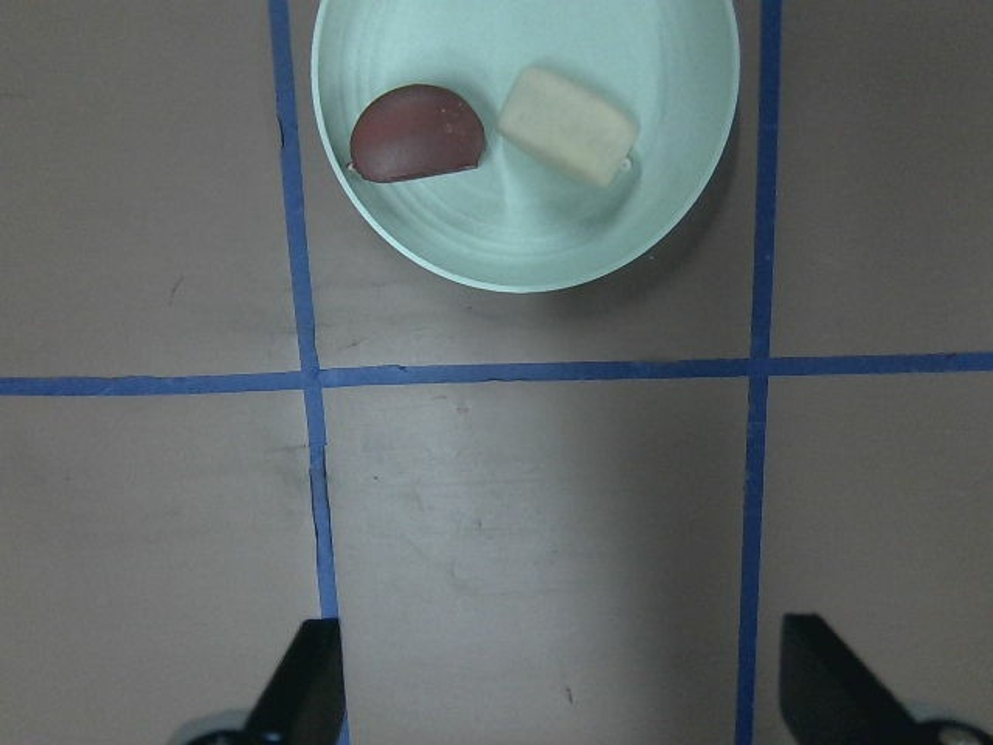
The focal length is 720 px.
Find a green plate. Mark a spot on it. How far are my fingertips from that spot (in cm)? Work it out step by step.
Where the fingertips would meet: pixel (556, 632), depth ≈ 16.0 cm
Green plate: pixel (508, 225), depth ≈ 36.9 cm
Ahead = object depth - fingertip depth = 36.9 - 16.0 = 20.9 cm
Right of the fingertips ≈ -0.9 cm
Down from the fingertips ≈ -13.3 cm
Total distance = sqrt(ahead^2 + right^2 + down^2) = sqrt(20.9^2 + (-0.9)^2 + (-13.3)^2) = 24.8 cm
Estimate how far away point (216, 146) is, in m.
0.370
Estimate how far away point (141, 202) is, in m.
0.378
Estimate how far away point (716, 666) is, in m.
0.417
